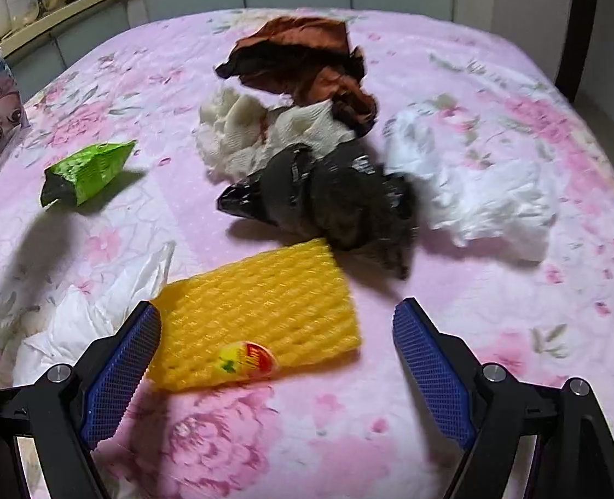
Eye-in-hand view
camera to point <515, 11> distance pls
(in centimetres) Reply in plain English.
Along the camera's viewing axis, point <515, 11> is 66.1 cm out.
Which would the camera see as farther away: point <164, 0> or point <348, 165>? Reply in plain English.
Between point <164, 0> and point <348, 165>, the more distant from the lens is point <164, 0>.
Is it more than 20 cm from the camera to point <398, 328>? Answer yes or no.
no
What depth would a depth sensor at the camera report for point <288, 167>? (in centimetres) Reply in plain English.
The z-distance from the camera to point <288, 167> is 12.8 cm.
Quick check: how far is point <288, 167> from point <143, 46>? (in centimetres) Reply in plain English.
The vector from point <288, 167> to point <143, 46> has a length of 38.9 cm.
